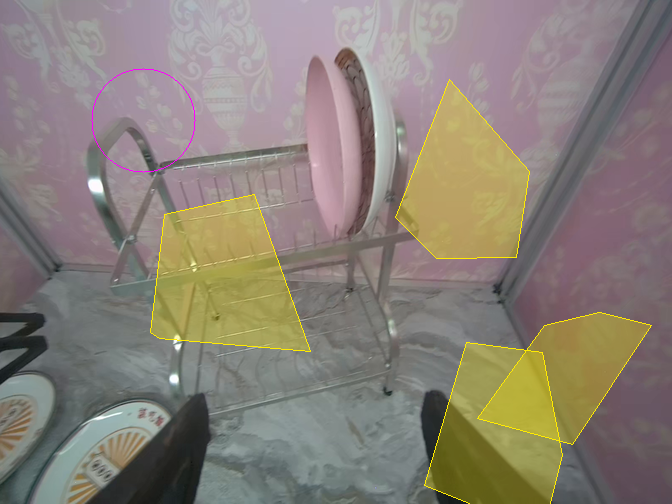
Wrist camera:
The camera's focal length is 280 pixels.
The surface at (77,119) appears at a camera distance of 506 millimeters.
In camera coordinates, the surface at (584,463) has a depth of 458 millimeters.
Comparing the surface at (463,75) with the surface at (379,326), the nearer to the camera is the surface at (463,75).
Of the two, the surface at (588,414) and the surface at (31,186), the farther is the surface at (31,186).
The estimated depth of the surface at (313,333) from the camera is 590 millimeters.
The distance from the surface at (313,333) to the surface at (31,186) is 728 millimeters.
